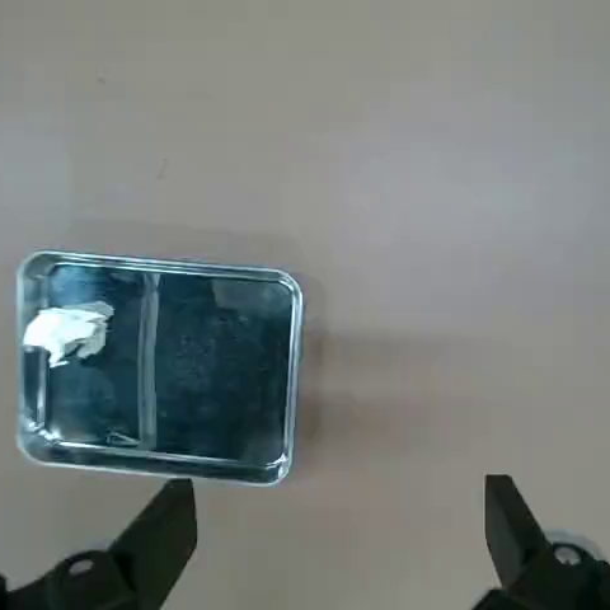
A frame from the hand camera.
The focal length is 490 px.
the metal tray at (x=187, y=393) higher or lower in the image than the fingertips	higher
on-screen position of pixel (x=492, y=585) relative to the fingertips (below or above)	below
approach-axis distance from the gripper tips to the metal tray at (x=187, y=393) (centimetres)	30.4
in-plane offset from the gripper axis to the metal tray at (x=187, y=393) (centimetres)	16.7 to the left, 6.3 down
